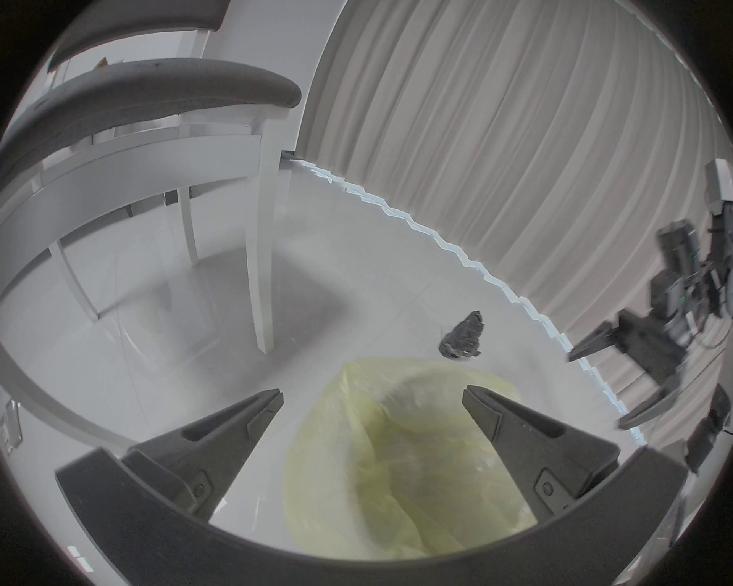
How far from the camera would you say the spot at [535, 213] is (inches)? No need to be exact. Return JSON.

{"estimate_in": 32}

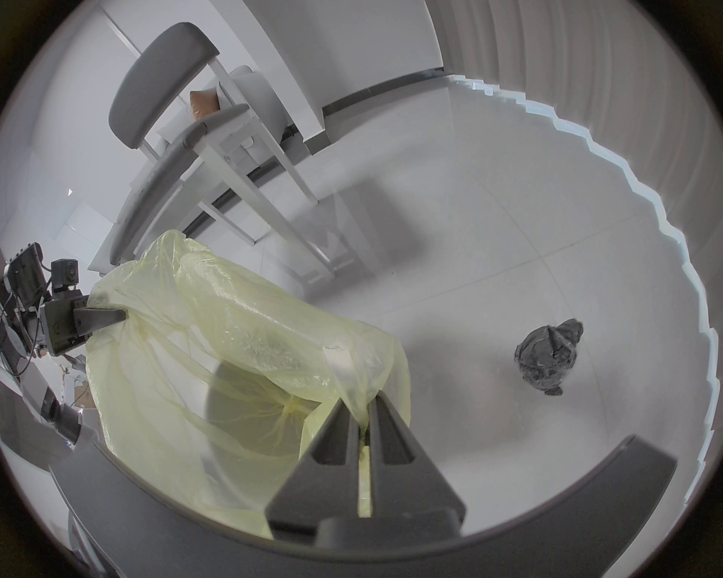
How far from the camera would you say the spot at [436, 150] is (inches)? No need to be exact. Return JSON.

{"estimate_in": 24}

